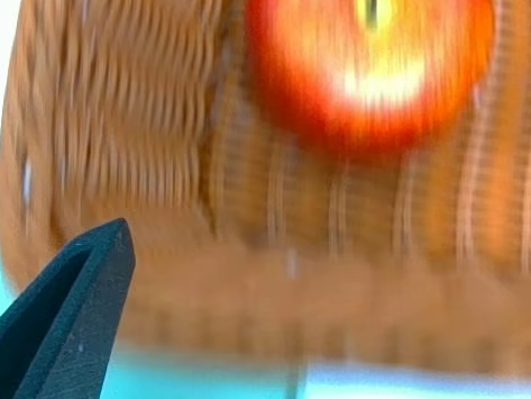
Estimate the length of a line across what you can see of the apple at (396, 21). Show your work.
Actual size: about 7.0 cm
Edge pixels: (247, 34), (493, 14)
Apparent size = sqrt((493 - 247)^2 + (34 - 14)^2) = 247 px
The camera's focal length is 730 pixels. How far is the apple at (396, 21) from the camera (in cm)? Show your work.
Distance from the camera = focal length * actual size / apparent size = 730 * 7.0 / 247 = 20.7 cm
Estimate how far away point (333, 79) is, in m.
0.200
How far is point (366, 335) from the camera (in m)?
0.183
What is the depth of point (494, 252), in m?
0.266
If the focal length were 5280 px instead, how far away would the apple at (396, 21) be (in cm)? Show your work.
Distance from the camera = focal length * actual size / apparent size = 5280 * 7.0 / 247 = 149.6 cm
